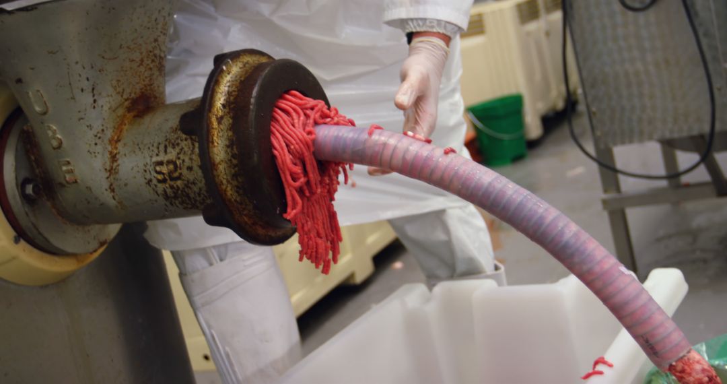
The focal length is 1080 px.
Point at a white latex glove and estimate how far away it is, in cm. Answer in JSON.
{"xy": [419, 88], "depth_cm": 142.0}
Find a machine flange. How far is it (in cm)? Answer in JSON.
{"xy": [245, 141], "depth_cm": 119.4}
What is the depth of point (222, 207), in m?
1.219
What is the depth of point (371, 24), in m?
1.730
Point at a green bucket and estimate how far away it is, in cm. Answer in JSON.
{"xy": [499, 129], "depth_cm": 414.9}
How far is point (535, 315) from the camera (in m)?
1.554
